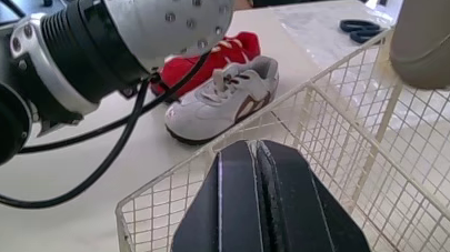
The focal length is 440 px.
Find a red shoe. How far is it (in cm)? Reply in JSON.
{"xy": [240, 49], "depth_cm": 57.9}
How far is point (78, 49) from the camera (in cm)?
24.0
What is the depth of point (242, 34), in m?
0.607
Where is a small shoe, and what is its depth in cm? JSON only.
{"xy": [240, 88], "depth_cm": 51.9}
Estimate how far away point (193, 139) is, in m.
0.499
